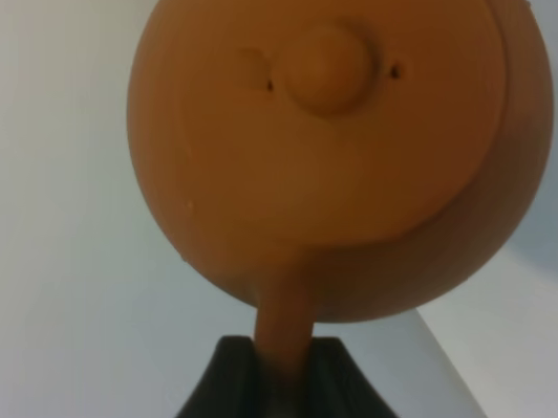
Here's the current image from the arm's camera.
Input: What's the z-distance of the spot at pixel 541,327 from the camera? Answer in a sentence.
Output: From the lens, the spot at pixel 541,327 is about 25 centimeters away.
Input: camera to the spot at pixel 556,285 distance pls
Answer in a sentence.
Output: The distance from the camera to the spot at pixel 556,285 is 24 centimeters.
Input: Roughly how much farther back than the spot at pixel 474,310 is the spot at pixel 466,413? Answer in a sentence.
Output: Taking the spot at pixel 474,310 as the reference, the spot at pixel 466,413 is farther away by 4 centimeters.
